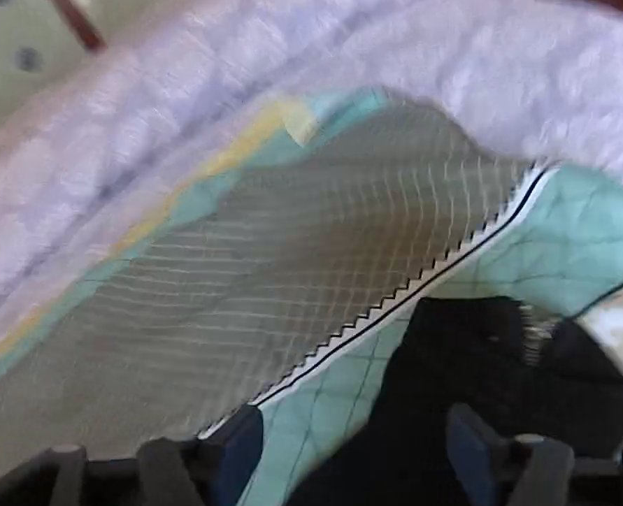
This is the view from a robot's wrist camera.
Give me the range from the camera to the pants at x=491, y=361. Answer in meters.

Roughly 0.243 meters.

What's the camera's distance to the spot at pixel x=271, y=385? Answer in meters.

I'd estimate 0.313 meters.

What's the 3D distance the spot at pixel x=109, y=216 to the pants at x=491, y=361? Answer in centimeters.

Roughly 52.4 centimeters in a straight line.

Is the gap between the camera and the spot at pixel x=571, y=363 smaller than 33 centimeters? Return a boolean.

true

